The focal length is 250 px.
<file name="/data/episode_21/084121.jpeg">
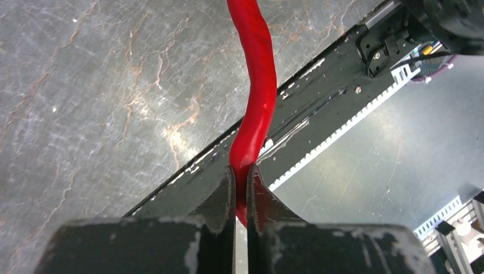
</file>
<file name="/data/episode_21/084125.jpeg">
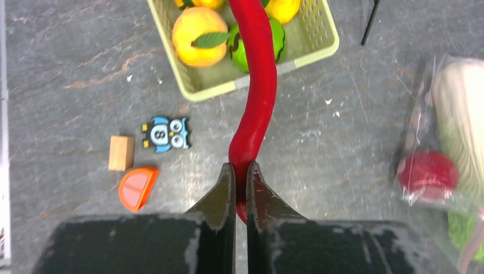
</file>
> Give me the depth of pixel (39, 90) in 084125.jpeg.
37.5 cm
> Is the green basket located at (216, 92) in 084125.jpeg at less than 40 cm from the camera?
yes
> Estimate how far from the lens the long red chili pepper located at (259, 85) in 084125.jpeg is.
13.3 cm
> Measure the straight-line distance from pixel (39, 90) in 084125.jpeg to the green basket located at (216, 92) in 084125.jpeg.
29.1 cm
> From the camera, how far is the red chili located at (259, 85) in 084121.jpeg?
13.7 cm
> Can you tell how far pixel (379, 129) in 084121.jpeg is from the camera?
42.4 cm
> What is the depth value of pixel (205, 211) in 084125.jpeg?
8.0 cm
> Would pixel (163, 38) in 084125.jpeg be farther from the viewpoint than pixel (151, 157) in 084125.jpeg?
no
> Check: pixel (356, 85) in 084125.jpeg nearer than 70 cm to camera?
yes
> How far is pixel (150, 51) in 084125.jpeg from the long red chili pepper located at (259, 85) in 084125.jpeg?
30.9 cm
